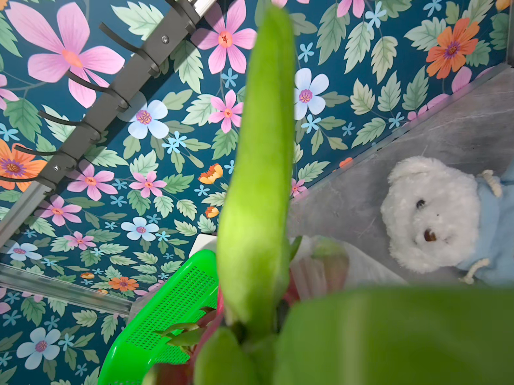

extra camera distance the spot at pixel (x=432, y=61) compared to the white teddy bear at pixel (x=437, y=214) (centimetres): 13
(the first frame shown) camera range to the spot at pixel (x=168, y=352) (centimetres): 54
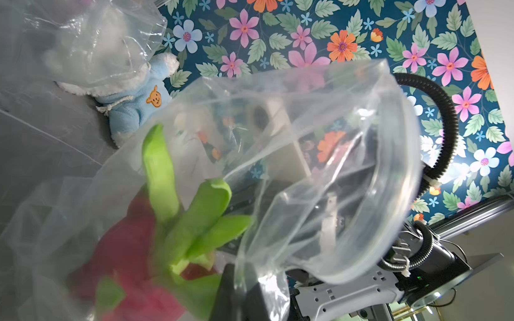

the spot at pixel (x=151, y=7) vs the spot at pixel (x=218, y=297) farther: spot at pixel (x=151, y=7)
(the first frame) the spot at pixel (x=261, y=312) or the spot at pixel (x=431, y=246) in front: spot at pixel (x=261, y=312)
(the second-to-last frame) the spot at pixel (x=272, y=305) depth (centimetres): 7
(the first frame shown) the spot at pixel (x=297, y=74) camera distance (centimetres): 37
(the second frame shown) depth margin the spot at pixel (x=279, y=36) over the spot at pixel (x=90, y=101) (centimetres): 30
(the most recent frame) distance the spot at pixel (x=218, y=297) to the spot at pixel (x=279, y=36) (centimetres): 68
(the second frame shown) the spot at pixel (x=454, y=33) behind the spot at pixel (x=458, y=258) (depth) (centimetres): 29
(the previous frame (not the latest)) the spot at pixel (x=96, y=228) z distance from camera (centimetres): 55
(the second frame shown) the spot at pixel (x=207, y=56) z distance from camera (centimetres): 63
